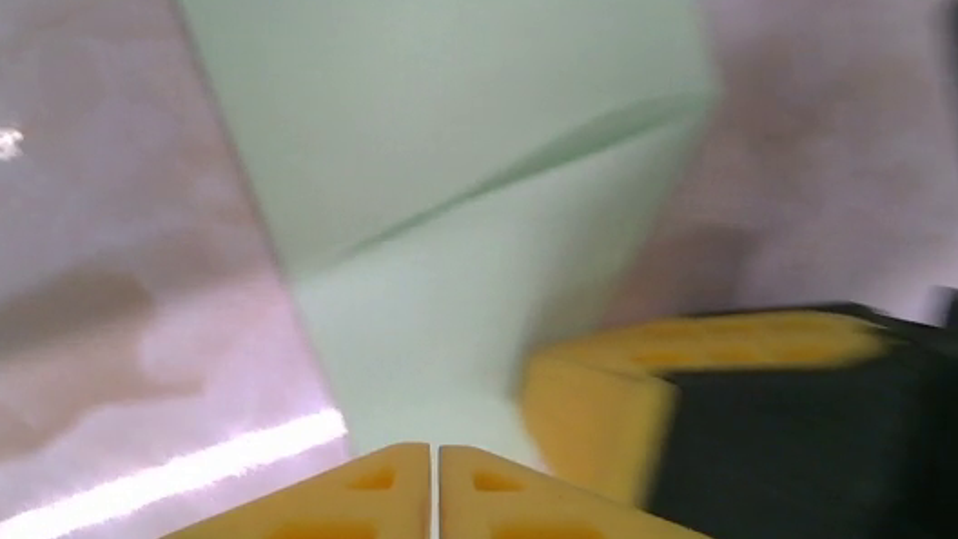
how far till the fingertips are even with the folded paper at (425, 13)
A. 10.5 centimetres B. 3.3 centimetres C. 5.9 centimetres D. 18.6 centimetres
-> C.
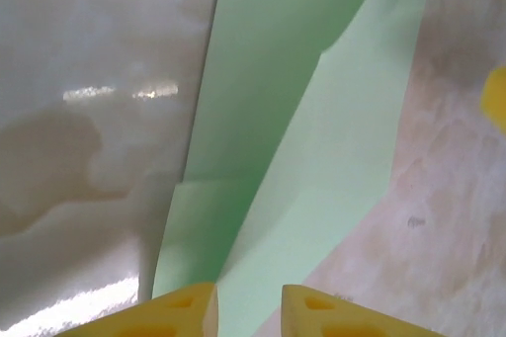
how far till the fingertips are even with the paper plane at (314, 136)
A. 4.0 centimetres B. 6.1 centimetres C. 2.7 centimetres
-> B.
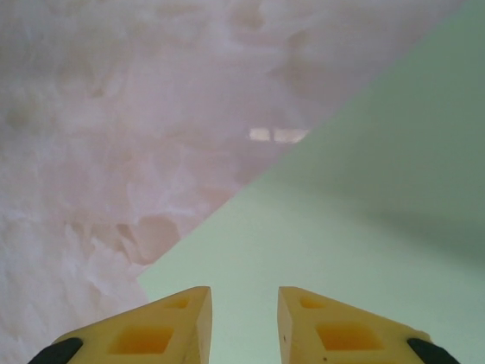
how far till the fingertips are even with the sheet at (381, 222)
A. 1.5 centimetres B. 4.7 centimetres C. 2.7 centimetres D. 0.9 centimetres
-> C.
